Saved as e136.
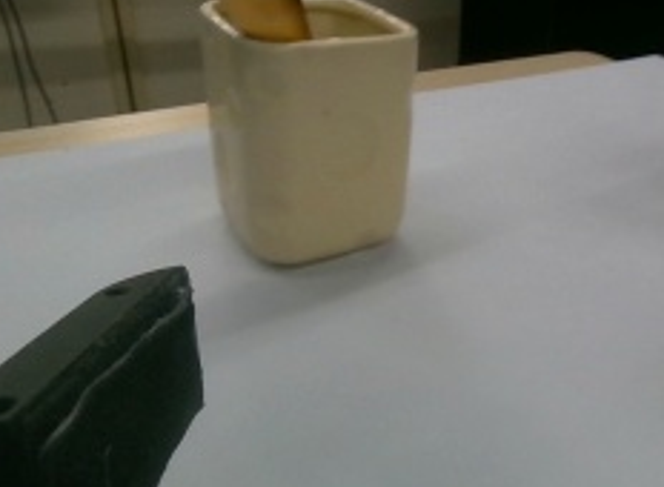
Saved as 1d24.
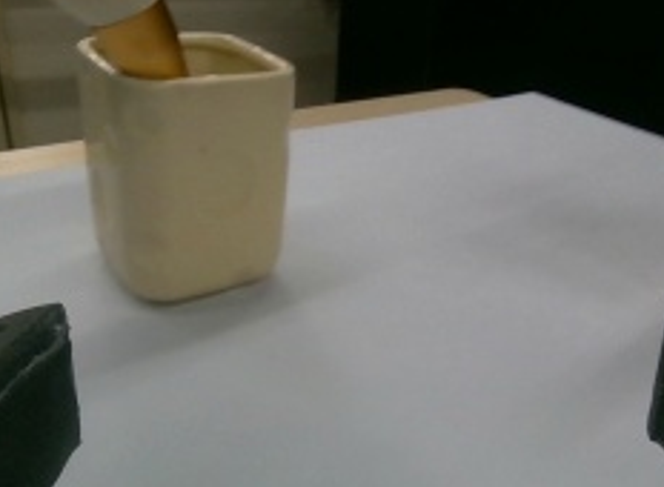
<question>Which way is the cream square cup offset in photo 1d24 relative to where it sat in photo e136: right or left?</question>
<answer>left</answer>
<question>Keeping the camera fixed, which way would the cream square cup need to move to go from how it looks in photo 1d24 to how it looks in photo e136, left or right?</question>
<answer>right</answer>
